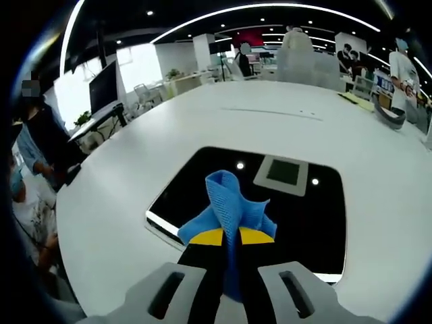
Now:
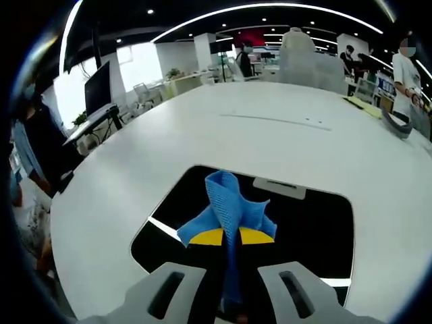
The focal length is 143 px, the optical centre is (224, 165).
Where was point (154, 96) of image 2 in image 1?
[154, 96]
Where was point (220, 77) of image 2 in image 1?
[219, 77]
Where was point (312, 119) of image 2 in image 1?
[306, 111]
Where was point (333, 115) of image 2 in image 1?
[327, 109]
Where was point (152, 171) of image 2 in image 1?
[161, 157]
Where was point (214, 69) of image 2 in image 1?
[214, 69]
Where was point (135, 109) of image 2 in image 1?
[135, 110]
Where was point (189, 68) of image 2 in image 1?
[189, 68]
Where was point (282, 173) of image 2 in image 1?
[278, 154]
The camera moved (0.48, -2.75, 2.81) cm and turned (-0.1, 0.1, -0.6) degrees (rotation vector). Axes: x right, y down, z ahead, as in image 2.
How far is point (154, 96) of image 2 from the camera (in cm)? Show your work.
Same point in image 1: (154, 96)
Lens distortion: too large to triangulate
Depth by eye ≈ 346.2 cm
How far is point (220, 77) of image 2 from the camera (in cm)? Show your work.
Same point in image 1: (219, 77)
Lens distortion: too large to triangulate
Depth by eye ≈ 358.5 cm
